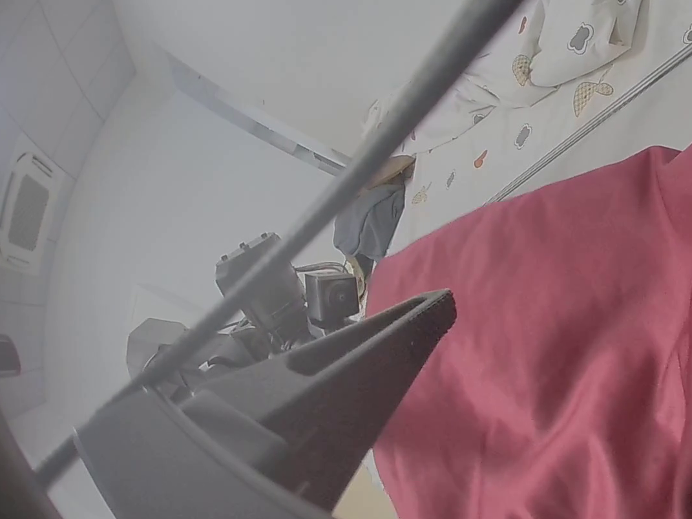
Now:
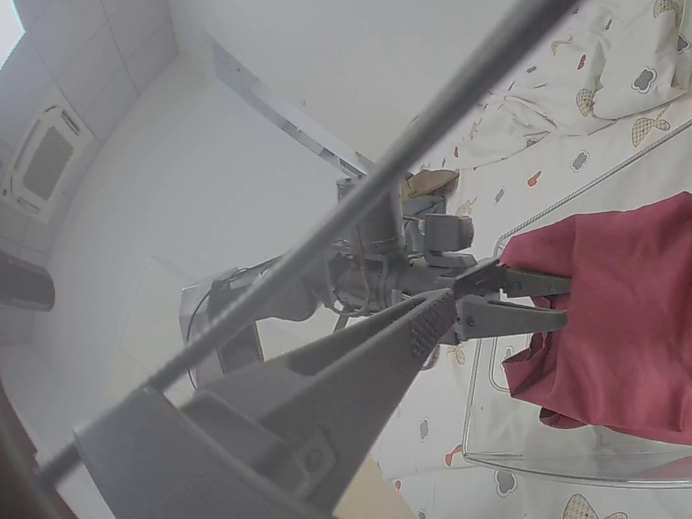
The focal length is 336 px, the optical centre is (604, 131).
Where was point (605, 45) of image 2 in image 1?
[546, 3]
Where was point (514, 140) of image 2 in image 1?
[462, 118]
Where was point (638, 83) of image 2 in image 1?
[573, 43]
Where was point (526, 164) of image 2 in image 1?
[474, 143]
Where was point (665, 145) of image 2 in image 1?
[608, 113]
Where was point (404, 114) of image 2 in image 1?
[363, 101]
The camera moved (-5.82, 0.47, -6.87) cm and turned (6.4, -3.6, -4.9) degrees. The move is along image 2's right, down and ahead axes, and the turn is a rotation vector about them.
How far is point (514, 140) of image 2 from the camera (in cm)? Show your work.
In image 1: (462, 118)
Lens distortion: too large to triangulate
Depth ≈ 86.3 cm
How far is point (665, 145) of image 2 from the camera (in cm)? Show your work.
In image 1: (608, 113)
Lens distortion: small
Corrected for the turn = (608, 113) rotated by (-6.4, 3.6, 4.9) degrees = (629, 152)
Parallax in x = 629 - 665 = -36 px
Pixels from centre = 629 - 604 = 25 px
Depth = (focal length × move right - pixels from centre × move ahead) / parallax = (336 × (-5.82) - 25 × (-6.87)) / (-36) = (-1955.52 - (-171.75)) / (-36) = -1783.77 / (-36) = 49.5 cm
